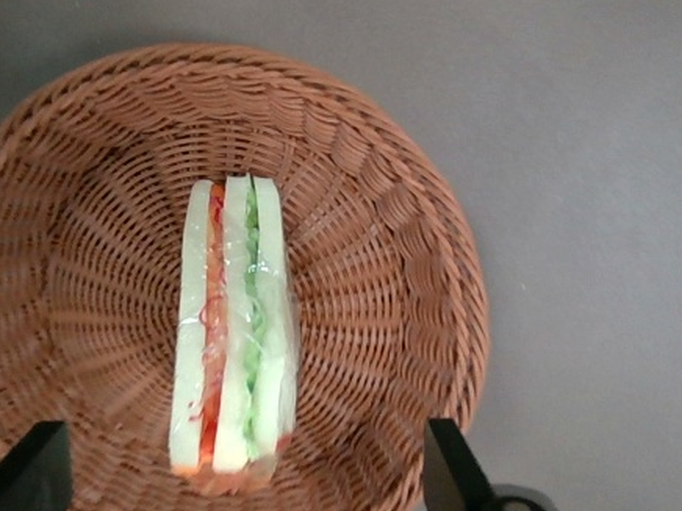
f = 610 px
gripper-frame in-plane fingertip move to the basket located at (24, 222)	Left: 155 millimeters and up: 27 millimeters
TCP lateral offset to the sandwich located at (229, 330)	Left: 30 millimeters
the sandwich located at (229, 330) along-axis offset from the gripper tips	109 millimeters
TCP to the basket located at (24, 222) along tool axis	182 millimeters
